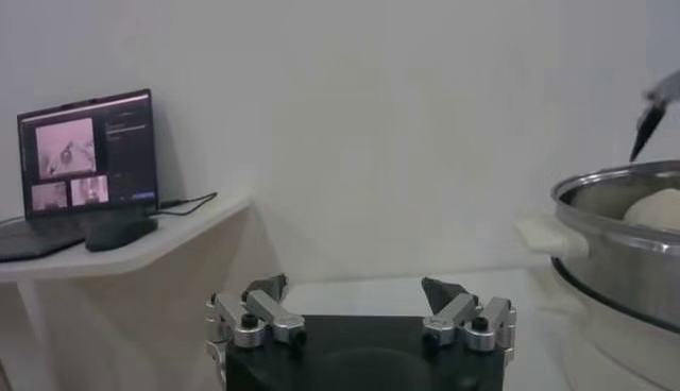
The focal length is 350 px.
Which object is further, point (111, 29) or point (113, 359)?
point (113, 359)

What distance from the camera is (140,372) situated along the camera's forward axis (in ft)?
2.963

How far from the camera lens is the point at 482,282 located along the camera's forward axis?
638 millimetres

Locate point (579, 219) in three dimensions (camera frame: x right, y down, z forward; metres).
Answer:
(0.208, 0.020, 0.302)

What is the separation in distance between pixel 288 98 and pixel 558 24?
0.495 meters

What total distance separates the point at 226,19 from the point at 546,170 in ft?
2.216

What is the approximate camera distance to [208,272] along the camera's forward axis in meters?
0.804

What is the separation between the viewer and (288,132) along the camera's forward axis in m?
0.707

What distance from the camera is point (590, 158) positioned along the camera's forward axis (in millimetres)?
614

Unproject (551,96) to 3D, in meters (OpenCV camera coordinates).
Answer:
(0.369, -0.177, 0.609)

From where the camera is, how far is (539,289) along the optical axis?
0.358 m

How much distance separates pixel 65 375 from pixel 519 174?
4.119 ft

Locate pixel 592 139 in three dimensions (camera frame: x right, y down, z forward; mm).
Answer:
(441, -101, 608)

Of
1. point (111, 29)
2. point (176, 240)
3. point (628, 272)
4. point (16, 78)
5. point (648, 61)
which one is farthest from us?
point (16, 78)

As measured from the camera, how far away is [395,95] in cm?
65.7

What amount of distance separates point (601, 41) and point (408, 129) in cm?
34.7

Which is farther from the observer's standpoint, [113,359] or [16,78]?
[113,359]

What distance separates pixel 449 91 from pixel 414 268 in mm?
348

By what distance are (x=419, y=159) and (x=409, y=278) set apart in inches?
9.32

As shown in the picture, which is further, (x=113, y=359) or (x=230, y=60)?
(x=113, y=359)

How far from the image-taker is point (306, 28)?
2.177 feet

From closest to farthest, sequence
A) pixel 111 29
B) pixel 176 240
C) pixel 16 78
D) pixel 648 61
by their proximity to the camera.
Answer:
pixel 176 240 → pixel 648 61 → pixel 111 29 → pixel 16 78

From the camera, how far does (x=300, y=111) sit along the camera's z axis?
2.278 feet
